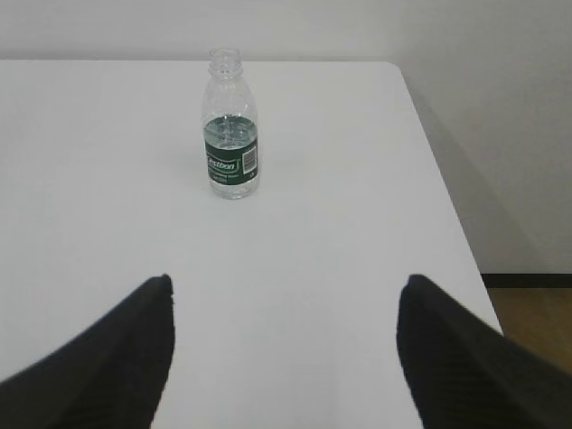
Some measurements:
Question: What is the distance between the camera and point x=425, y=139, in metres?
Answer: Approx. 0.614 m.

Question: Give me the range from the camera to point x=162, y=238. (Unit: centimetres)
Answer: Approx. 47.9 cm.

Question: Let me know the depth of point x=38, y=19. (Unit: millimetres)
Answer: Approx. 694 mm.

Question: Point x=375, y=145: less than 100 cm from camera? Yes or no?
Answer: Yes.

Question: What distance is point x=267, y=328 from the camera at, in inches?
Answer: Approx. 16.3 in.

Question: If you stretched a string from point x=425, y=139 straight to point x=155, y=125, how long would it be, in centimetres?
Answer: Approx. 37.4 cm.

